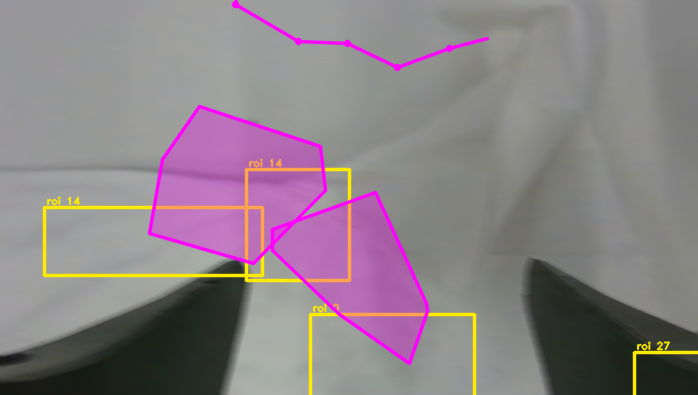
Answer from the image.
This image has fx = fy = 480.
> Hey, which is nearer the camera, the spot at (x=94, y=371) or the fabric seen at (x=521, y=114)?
The spot at (x=94, y=371)
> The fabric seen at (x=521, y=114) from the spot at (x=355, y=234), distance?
0.093 m
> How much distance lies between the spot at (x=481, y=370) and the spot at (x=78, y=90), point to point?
0.251 m
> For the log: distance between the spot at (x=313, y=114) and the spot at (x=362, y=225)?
0.059 m
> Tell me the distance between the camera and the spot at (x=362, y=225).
0.224 m
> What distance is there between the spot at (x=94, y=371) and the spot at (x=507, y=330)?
0.170 m
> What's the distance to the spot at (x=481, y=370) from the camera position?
0.204 m
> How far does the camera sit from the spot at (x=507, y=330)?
0.203 m
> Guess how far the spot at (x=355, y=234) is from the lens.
0.224 m
